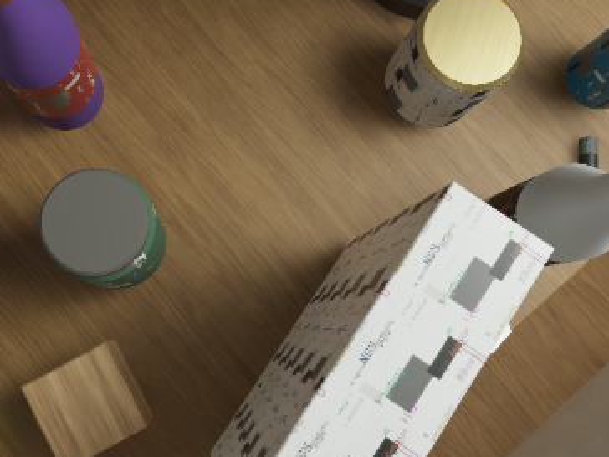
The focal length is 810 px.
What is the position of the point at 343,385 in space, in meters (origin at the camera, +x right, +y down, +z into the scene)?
(0.016, 0.066, 0.344)

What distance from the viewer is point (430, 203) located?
38.0 centimetres

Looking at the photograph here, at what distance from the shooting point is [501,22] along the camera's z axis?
551mm

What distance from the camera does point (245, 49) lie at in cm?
64.3

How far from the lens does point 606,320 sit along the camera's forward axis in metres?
1.40

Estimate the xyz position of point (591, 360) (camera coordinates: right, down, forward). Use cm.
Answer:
(47.3, 21.8, 138.7)

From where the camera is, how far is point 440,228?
1.170ft

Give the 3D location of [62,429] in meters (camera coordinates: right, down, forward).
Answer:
(-0.162, 0.135, 0.534)

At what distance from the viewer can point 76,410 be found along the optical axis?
0.54 metres

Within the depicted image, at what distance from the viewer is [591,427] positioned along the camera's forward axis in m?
1.23

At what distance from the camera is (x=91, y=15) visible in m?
0.63

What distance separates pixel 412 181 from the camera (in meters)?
0.65
